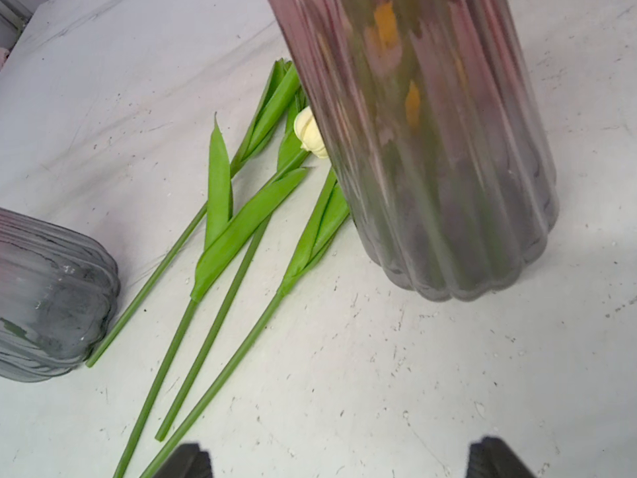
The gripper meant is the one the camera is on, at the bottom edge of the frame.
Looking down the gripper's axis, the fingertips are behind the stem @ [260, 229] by 21 centimetres.
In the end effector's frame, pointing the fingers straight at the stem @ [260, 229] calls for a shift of 5 centimetres left and 6 centimetres down.
